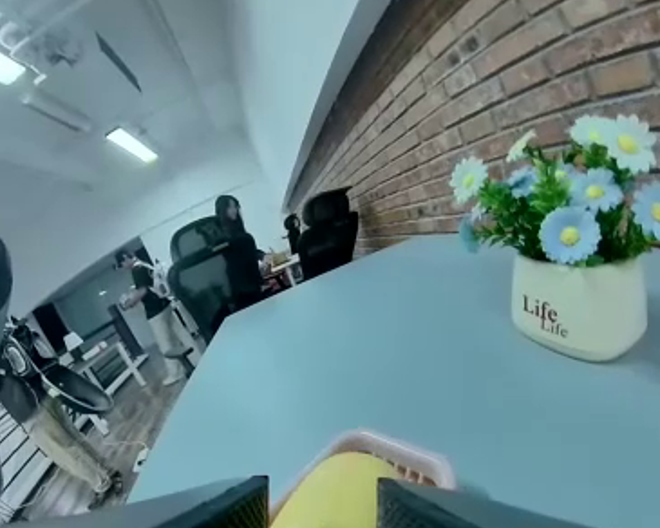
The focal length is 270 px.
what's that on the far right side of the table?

it's a white pot of blue and white daisy-like flowers.

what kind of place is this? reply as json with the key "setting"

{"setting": "office or workspace"}

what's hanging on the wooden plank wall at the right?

that wall is brick, not wooden planks

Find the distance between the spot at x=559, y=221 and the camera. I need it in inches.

5.7 inches

